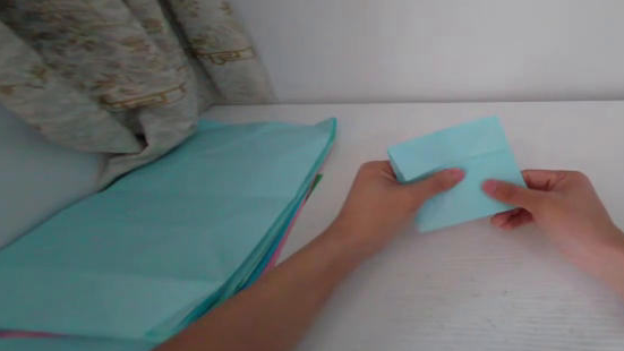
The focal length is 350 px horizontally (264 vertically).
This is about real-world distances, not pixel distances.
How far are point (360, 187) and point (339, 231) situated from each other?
0.044 metres

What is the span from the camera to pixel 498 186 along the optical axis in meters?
0.293

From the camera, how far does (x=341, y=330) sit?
0.323m

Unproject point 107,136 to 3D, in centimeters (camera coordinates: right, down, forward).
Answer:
(-18.8, -5.9, 44.8)

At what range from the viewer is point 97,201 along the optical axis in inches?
19.64

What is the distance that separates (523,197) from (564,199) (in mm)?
34

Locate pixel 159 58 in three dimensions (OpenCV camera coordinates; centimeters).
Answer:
(-14.2, -14.7, 38.7)

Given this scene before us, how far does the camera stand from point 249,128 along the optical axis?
1.809ft

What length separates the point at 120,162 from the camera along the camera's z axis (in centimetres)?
51.2

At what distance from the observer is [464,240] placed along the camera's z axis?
1.074 ft

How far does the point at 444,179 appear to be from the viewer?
1.013 ft

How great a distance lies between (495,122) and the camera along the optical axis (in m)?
0.288

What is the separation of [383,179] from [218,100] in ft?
1.393

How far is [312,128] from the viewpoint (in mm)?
511

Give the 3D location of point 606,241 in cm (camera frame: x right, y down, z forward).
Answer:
(20.1, 7.2, 22.7)
